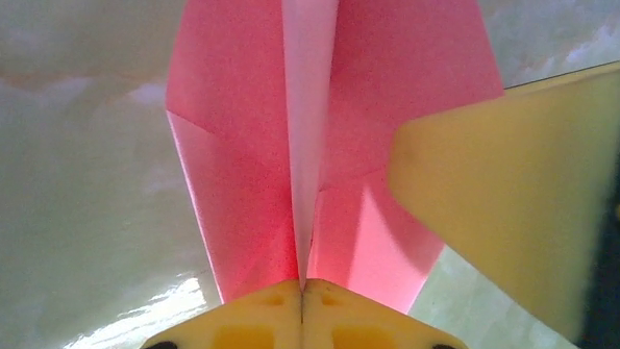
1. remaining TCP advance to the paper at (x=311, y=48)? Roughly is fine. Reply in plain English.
The gripper's remaining advance to be level with the paper at (x=311, y=48) is 24 millimetres.
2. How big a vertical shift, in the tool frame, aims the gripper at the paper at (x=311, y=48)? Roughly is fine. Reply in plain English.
The vertical component of the paper at (x=311, y=48)'s offset from the gripper axis, in the wrist image, is 47 millimetres up.
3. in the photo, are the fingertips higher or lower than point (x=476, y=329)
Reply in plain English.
In the photo, the fingertips appear higher than point (x=476, y=329).
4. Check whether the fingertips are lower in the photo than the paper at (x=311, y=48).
Yes.
